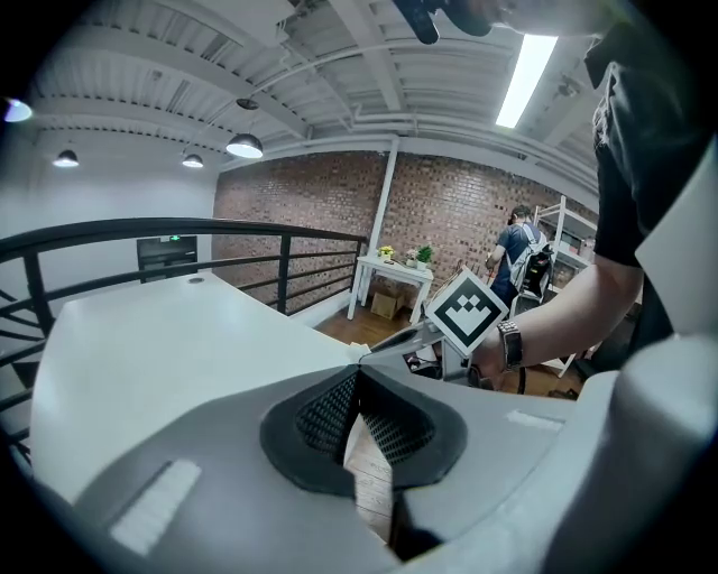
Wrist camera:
Input: What distance separates point x=261, y=249 from the camera?
Output: 3.67m
Input: how about point x=357, y=327, is it farther than 4m from the camera
Output: nope
Input: distance point x=367, y=313 and point x=357, y=327
Output: 0.42m
